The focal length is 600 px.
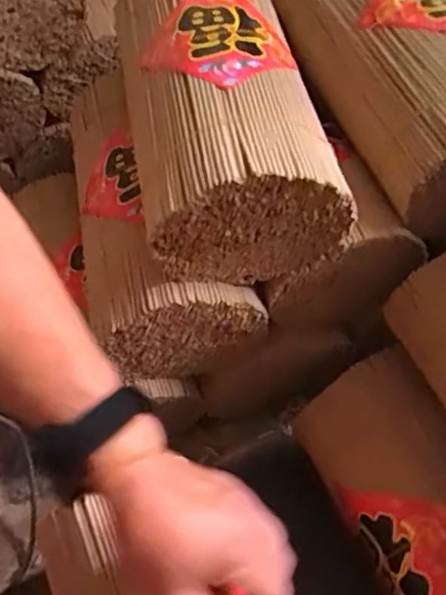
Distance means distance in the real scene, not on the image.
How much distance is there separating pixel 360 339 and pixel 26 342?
0.364 m

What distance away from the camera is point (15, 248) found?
32.6 cm

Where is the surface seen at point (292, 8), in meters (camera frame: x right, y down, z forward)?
(0.070, -0.286, 0.601)

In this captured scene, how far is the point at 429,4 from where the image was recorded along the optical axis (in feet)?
1.733

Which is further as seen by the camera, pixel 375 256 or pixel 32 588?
pixel 32 588

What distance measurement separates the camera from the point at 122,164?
1.852 ft

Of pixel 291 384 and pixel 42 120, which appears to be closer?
pixel 291 384

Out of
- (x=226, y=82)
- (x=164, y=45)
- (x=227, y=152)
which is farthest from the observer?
(x=164, y=45)

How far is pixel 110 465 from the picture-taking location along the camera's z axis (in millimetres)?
317

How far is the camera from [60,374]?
0.320m

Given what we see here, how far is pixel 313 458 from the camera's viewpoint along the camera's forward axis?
54.2 cm

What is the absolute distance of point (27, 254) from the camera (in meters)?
0.331

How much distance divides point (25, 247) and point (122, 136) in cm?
30.8

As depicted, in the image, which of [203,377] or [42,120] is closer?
[203,377]

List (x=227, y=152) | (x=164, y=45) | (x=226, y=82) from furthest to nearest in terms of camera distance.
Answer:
1. (x=164, y=45)
2. (x=226, y=82)
3. (x=227, y=152)

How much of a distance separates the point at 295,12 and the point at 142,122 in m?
0.238

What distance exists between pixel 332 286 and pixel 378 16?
9.46 inches

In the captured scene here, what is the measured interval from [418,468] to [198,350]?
216mm

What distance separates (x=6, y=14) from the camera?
0.641 meters

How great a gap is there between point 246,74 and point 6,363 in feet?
0.933

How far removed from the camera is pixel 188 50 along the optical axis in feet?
1.566

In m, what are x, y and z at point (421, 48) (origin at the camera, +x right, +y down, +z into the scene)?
(0.167, -0.209, 0.504)

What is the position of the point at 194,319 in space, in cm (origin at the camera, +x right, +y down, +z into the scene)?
(-2.3, 1.8, 48.0)
